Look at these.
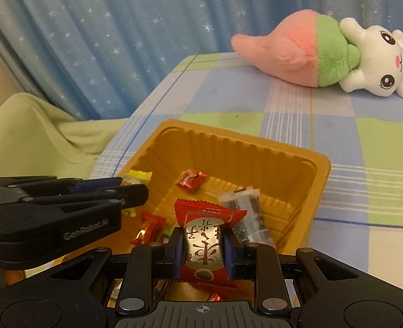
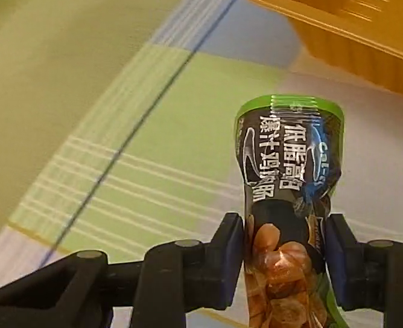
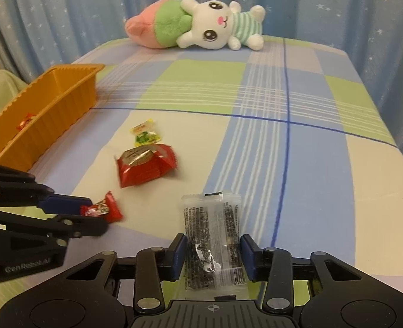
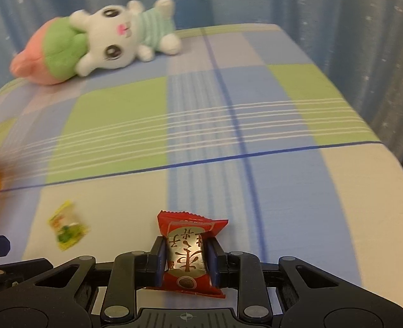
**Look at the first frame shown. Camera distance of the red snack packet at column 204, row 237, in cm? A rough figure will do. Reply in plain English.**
13 centimetres, roughly.

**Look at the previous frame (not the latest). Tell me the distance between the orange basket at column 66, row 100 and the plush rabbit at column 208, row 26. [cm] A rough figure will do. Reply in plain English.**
Around 31 centimetres.

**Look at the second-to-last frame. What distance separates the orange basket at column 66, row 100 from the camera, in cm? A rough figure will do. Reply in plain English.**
I'd estimate 28 centimetres.

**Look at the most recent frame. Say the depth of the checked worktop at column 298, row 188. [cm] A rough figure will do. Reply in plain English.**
It's 19 centimetres away.

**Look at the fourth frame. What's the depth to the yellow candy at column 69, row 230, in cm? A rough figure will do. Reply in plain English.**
Somewhere near 18 centimetres.

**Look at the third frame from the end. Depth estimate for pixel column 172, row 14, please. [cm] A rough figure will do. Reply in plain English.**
It's 37 centimetres away.

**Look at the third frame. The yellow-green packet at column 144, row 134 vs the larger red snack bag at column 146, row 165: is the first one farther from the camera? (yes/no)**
yes

